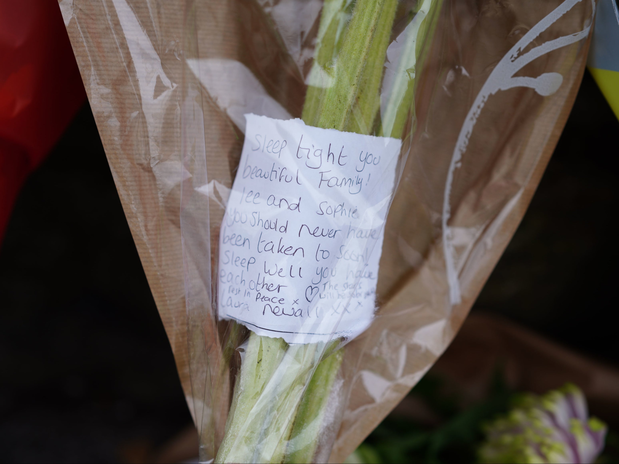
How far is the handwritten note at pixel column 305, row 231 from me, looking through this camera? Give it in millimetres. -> Approximately 245 millimetres
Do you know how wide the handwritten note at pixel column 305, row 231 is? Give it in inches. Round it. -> Approximately 3 inches
